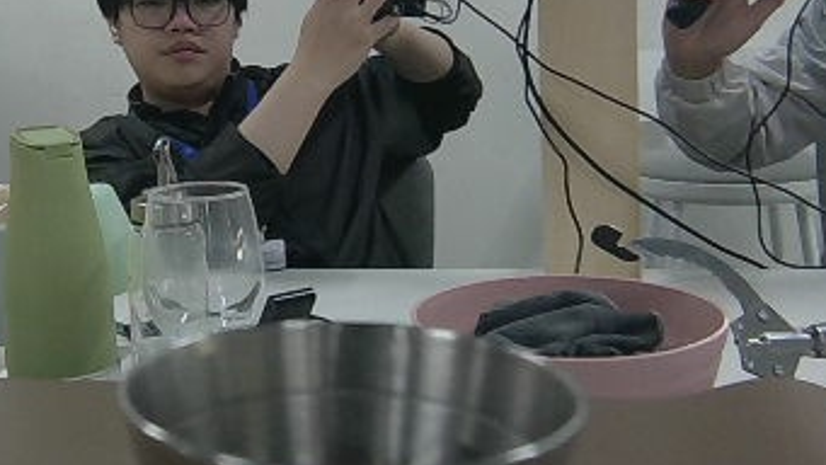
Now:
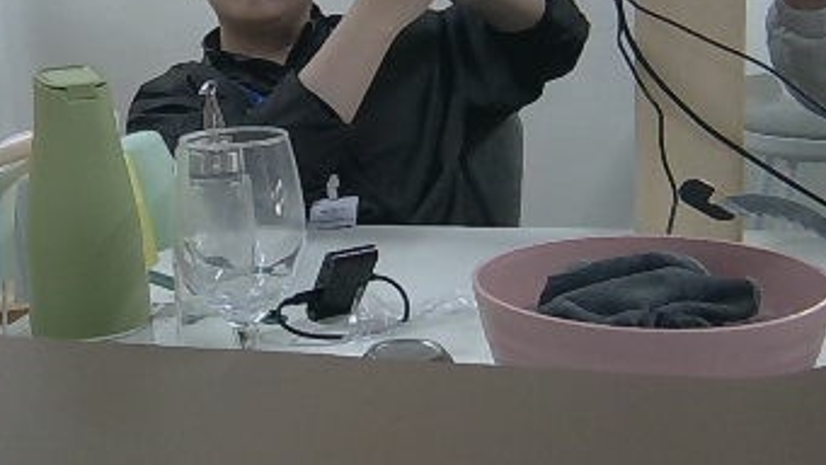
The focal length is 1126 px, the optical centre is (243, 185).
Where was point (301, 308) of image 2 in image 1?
hidden
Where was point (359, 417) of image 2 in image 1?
hidden
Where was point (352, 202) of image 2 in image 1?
[279, 245]
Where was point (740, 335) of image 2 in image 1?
[648, 362]
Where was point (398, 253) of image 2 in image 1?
[333, 294]
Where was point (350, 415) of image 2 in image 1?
hidden
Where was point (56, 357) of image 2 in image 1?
[43, 395]
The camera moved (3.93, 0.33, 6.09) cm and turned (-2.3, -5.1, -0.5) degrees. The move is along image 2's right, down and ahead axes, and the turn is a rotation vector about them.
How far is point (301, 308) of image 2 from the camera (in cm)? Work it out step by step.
In image 1: hidden, so can't triangulate
Estimated depth ≈ 95.6 cm
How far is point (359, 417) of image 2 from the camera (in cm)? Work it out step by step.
In image 1: hidden, so can't triangulate
Estimated depth ≈ 46.3 cm
